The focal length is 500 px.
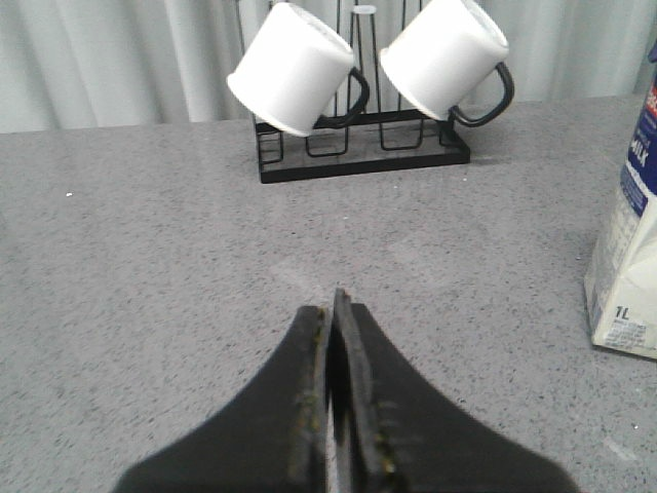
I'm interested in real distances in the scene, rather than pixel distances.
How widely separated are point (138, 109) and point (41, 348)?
0.397m

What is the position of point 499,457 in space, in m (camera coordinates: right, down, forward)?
(0.021, 0.029, 0.062)

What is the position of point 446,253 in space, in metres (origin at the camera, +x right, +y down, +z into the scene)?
(0.096, 0.024, 0.413)

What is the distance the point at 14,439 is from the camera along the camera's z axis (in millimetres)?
288

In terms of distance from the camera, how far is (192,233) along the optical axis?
17.81 inches

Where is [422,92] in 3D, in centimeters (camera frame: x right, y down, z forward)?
(8.7, -12.2, 46.9)

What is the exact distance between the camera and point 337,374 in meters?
0.107

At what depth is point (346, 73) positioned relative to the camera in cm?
45.9

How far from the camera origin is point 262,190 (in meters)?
0.512

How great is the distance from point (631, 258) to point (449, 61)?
0.797ft

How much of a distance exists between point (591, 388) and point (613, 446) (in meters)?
0.037

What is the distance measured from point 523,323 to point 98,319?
30.0 centimetres

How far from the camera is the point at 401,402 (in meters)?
0.076

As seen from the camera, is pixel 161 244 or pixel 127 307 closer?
pixel 127 307

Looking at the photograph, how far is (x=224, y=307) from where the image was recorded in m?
0.370

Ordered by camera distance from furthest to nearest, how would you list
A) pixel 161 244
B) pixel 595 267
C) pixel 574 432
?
pixel 161 244
pixel 595 267
pixel 574 432

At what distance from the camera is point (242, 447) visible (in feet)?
0.208

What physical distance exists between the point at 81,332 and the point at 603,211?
0.439m

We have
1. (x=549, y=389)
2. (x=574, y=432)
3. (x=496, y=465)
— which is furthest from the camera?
(x=549, y=389)

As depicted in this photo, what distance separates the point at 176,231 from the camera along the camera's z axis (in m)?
0.457

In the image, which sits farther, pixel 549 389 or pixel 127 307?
pixel 127 307

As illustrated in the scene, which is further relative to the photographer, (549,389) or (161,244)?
(161,244)

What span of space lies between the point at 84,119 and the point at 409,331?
0.544 m
